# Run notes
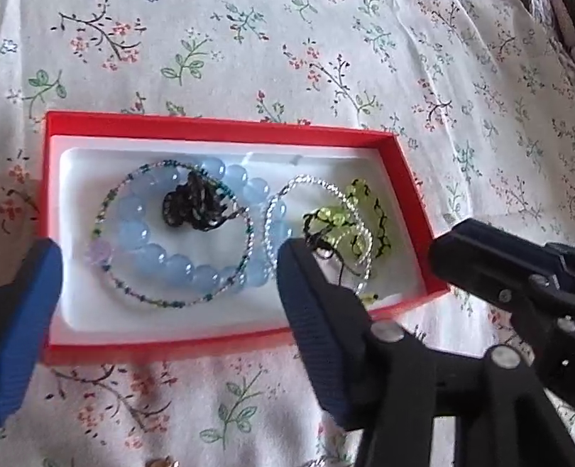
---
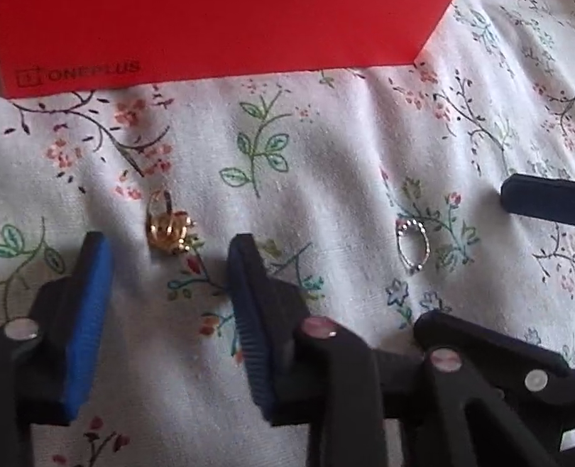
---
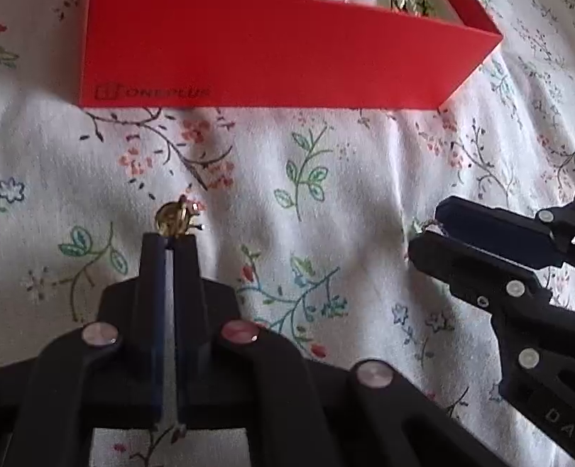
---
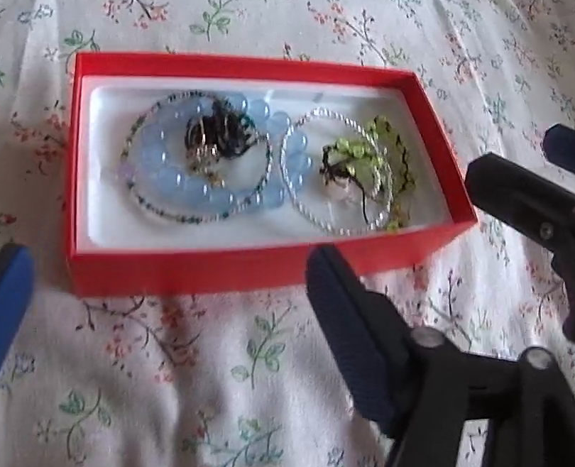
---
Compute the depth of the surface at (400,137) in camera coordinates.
221 mm
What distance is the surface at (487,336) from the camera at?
247 mm
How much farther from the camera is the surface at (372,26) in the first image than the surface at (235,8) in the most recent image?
87 mm
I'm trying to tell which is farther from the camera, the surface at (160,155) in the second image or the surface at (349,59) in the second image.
The surface at (349,59) in the second image
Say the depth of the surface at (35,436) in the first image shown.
146 mm
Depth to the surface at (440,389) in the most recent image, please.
67 mm
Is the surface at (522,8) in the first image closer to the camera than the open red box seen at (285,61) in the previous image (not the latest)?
Nope
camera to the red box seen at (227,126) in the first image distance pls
182 mm
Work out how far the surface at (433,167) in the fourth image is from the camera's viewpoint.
220 mm
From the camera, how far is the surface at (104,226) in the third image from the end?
115 mm
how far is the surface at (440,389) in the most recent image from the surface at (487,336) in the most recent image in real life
210 mm
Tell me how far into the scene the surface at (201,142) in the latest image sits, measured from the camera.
174 mm
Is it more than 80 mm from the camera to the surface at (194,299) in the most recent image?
Yep
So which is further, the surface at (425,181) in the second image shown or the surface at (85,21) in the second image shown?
The surface at (425,181) in the second image shown
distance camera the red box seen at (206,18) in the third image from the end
119 mm
